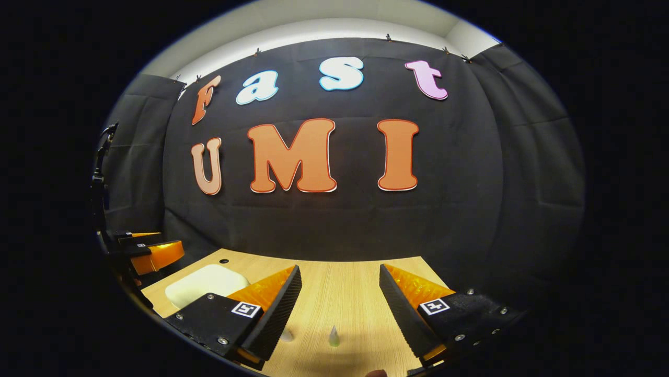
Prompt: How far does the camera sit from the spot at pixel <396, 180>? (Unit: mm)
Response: 618

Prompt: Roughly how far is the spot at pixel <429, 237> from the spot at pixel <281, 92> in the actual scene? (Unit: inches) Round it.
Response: 39

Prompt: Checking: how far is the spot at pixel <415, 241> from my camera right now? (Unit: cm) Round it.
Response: 68

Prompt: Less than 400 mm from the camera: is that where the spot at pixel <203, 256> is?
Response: Nope

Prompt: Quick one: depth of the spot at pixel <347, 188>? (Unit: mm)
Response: 638

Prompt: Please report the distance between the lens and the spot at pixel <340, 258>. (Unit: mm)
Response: 732

